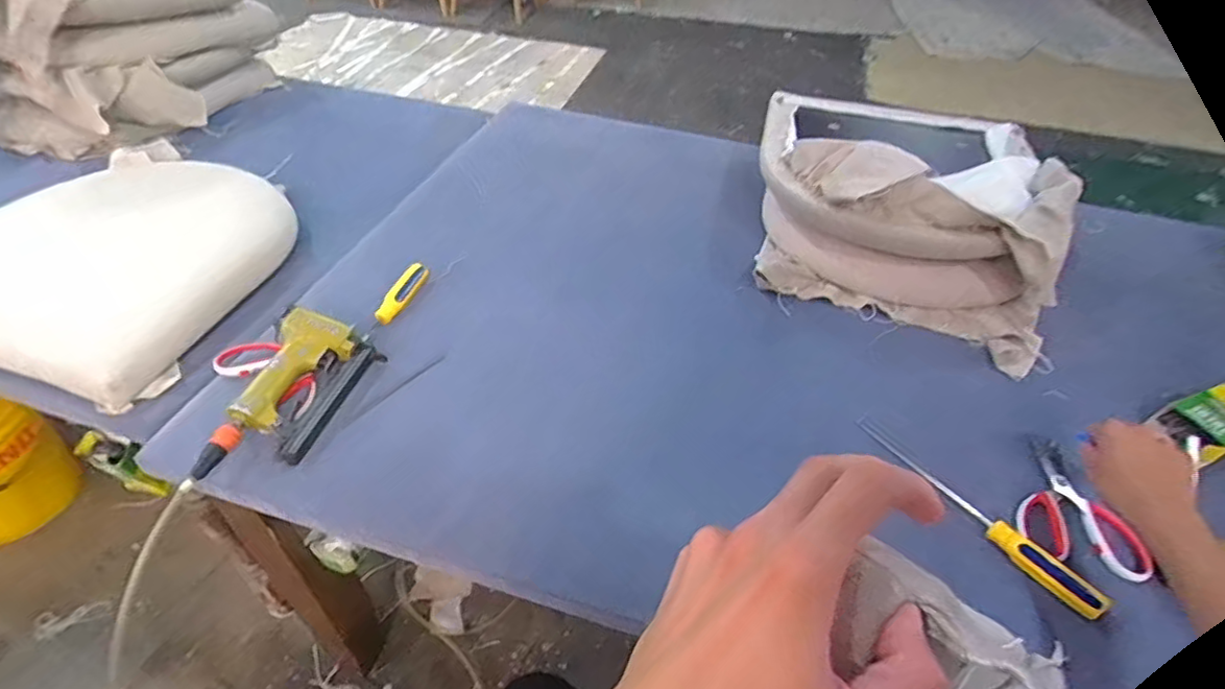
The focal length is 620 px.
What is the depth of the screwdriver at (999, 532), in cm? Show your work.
Opposite edges: (857, 423), (1103, 615)
Actual span across the line of sight ≈ 34.3 cm
Apparent span = sqrt((1103 - 857)^2 + (615 - 423)^2) = 312 px
Depth = focal length * actual span / apparent span = 620 * 34.3 / 312 = 68.2 cm
